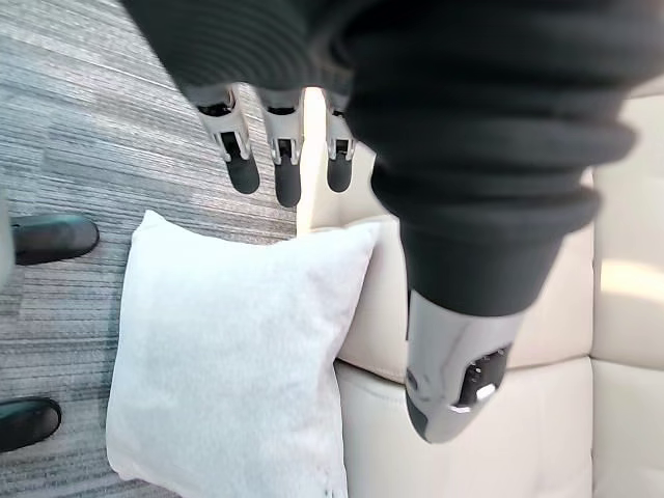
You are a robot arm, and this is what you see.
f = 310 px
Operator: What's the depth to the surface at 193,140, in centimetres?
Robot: 59.9 centimeters
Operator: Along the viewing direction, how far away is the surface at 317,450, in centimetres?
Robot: 32.1 centimeters
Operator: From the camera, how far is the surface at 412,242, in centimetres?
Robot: 6.7 centimeters
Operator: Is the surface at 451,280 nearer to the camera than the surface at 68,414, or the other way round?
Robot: the surface at 451,280
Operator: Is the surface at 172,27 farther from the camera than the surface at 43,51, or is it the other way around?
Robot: the surface at 43,51
